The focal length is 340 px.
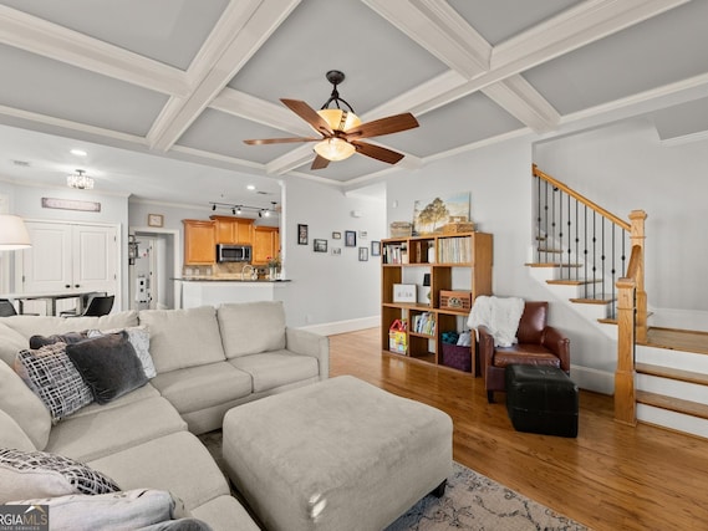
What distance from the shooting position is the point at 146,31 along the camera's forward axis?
217cm

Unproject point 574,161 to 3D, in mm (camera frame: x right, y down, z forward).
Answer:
(2781, -1315, 4139)

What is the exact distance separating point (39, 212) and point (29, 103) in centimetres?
343

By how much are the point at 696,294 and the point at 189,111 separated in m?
5.38

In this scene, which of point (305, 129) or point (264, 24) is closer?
point (264, 24)

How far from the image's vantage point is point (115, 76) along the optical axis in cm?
246

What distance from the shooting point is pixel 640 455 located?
2.11 meters

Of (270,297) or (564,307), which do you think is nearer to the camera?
(564,307)

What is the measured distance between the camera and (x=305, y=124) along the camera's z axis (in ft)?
11.1

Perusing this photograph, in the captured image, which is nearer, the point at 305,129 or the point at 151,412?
the point at 151,412

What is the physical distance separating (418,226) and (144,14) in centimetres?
359

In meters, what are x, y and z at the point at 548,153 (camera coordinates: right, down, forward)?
(2.52, -1.45, 4.27)

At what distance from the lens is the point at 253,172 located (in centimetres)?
490

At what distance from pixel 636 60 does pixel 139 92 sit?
12.7 feet

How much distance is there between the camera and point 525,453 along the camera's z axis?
7.16 ft

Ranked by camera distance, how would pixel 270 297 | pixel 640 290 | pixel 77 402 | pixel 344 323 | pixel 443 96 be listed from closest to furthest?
pixel 77 402
pixel 443 96
pixel 640 290
pixel 270 297
pixel 344 323

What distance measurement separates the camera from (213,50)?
2.24 m

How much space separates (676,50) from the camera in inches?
86.6

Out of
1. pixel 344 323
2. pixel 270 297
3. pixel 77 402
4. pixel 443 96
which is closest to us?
pixel 77 402

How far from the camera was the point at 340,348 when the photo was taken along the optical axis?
4.99 metres

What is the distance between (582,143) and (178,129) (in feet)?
15.1

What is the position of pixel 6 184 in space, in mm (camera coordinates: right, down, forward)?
(-5212, -1216, 5327)

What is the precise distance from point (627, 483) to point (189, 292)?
5208 millimetres
